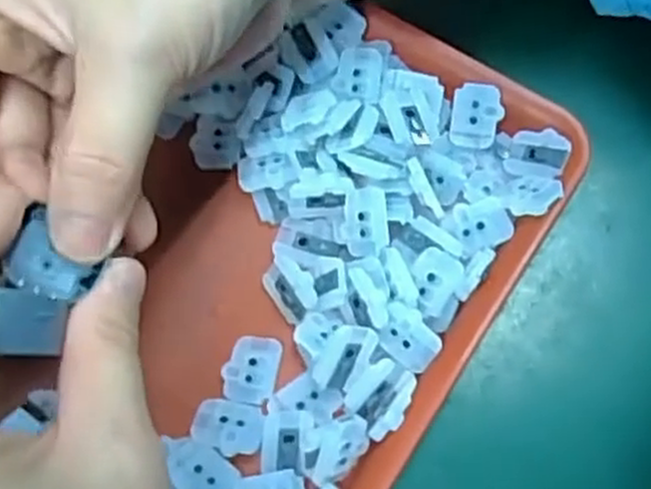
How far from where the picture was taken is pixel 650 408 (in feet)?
0.901

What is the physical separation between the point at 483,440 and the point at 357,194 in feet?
0.334

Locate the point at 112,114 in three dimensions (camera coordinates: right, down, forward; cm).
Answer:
(-4.9, -3.0, 18.6)

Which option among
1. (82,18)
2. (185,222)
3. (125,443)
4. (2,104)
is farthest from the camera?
(185,222)

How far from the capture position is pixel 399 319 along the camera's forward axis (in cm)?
24.6

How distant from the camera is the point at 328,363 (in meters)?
0.242

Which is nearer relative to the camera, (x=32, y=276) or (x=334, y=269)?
(x=32, y=276)

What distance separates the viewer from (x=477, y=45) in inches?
12.16

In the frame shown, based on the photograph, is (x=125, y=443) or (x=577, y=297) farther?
(x=577, y=297)

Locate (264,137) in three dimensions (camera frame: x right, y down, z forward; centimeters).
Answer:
(-2.1, -3.7, 27.4)

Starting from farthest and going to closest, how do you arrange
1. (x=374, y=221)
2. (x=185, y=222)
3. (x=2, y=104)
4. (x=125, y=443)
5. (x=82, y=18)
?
1. (x=185, y=222)
2. (x=374, y=221)
3. (x=2, y=104)
4. (x=82, y=18)
5. (x=125, y=443)

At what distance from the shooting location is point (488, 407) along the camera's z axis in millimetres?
290

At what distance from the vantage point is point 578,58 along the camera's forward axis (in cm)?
30.4

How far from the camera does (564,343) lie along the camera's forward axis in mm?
294

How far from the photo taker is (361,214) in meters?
0.254

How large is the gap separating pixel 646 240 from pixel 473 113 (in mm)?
86

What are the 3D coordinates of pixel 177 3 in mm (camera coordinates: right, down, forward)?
(-34, -56, 187)

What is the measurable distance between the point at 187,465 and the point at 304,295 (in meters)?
0.062

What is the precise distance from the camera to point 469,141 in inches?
10.84

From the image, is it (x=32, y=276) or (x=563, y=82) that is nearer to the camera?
(x=32, y=276)

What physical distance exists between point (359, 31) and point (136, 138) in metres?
0.121

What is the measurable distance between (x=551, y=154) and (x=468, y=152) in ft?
0.095
